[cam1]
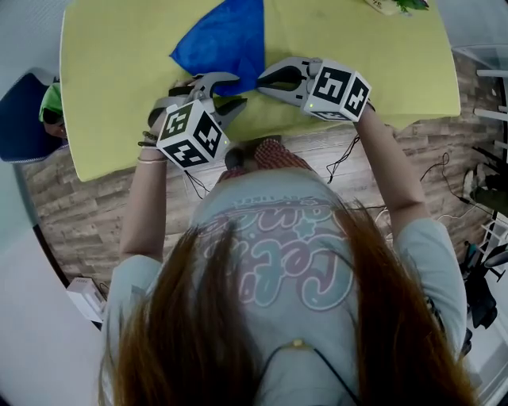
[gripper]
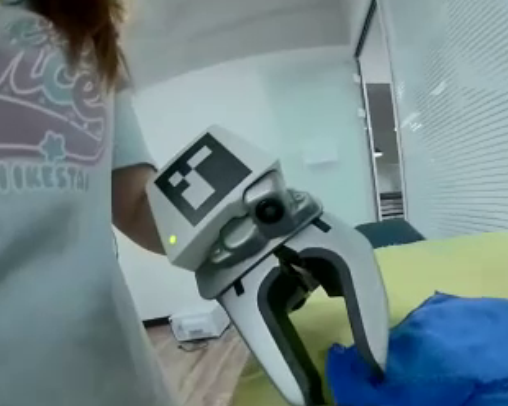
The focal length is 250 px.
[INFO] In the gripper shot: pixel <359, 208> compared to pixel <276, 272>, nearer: pixel <276, 272>
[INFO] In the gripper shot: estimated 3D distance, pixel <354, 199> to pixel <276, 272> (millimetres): 2188
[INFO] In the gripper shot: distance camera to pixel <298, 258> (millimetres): 163
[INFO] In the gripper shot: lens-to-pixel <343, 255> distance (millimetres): 141
